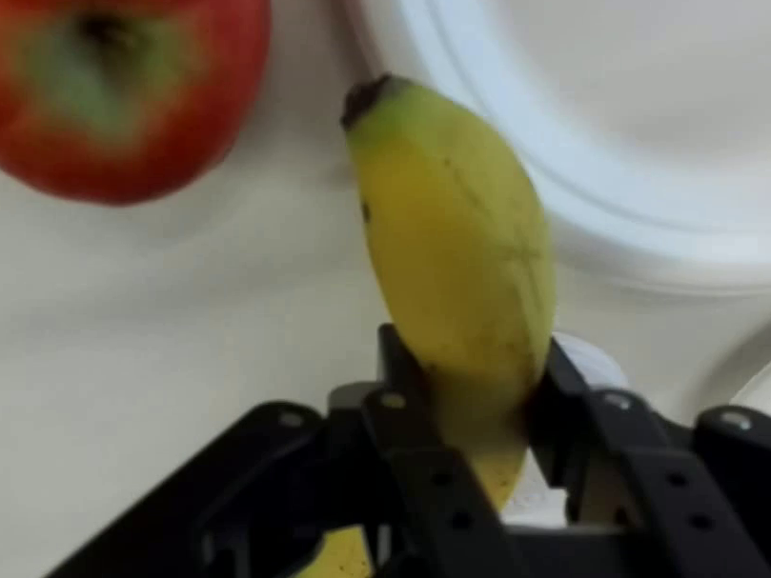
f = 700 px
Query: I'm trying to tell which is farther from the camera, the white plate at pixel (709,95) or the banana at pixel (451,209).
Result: white plate
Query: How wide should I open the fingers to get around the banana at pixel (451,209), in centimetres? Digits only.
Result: 3.3
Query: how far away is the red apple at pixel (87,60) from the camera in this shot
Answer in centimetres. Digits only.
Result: 11.9
